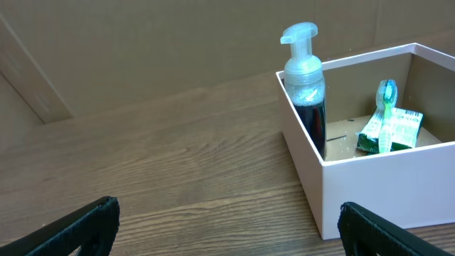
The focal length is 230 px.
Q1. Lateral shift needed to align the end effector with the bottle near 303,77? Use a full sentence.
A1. In the left-right direction, the bottle near 303,77 is displaced from the claw by 8.4 cm right.

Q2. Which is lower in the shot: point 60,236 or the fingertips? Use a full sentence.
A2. In the shot, point 60,236 appears lower than the fingertips.

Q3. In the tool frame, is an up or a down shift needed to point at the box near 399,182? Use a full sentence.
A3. To aim directly at the box near 399,182, the end effector must shift, in its own frame, down.

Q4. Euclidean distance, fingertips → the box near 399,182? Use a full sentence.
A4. The box near 399,182 is located 15.6 cm from the end effector's fingertips.

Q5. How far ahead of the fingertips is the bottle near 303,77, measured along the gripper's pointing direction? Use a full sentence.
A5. The bottle near 303,77 lies ahead of the gripper tips, along the gripper axis, by 18.1 cm.

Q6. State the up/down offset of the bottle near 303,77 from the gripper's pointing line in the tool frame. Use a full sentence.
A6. To line the gripper up with the bottle near 303,77 in its own frame, it must move 1.1 cm up.

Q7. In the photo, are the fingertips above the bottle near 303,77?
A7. No.

